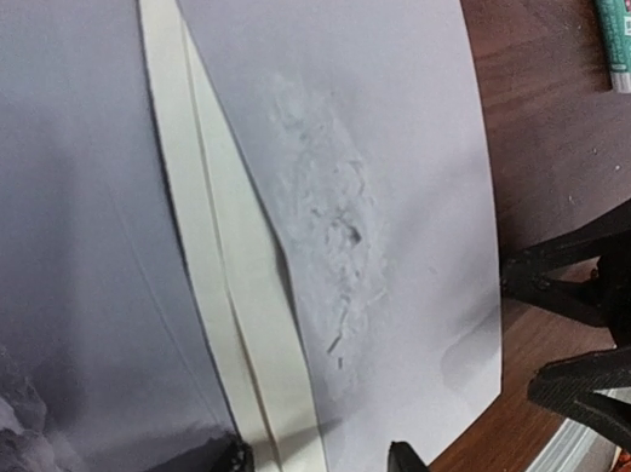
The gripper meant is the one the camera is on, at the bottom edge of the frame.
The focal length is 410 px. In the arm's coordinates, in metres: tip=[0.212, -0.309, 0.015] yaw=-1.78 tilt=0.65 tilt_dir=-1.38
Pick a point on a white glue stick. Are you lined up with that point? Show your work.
White glue stick: at (618, 22)
Going straight down, the gripper lands at: (301, 443)
Offset right in the image ≈ 0.218 m
Offset up in the image ≈ 0.173 m
Image right, in the arm's axes = (cos(yaw), sin(yaw)) = (cos(-1.78), sin(-1.78)) = (-0.208, -0.978)
Image up, in the arm's axes = (-sin(yaw), cos(yaw)) = (0.978, -0.208)
Move = offset right · image right + offset up · image up = 0.218 · (-0.208, -0.978) + 0.173 · (0.978, -0.208) = (0.124, -0.249) m
Goal = tip + move = (0.212, -0.309) + (0.124, -0.249) = (0.336, -0.558) m
Distance to move = √(0.124² + (-0.249)²) = 0.278 m
Lined up (within 0.02 m)? 0.278 ≥ 0.02, so no
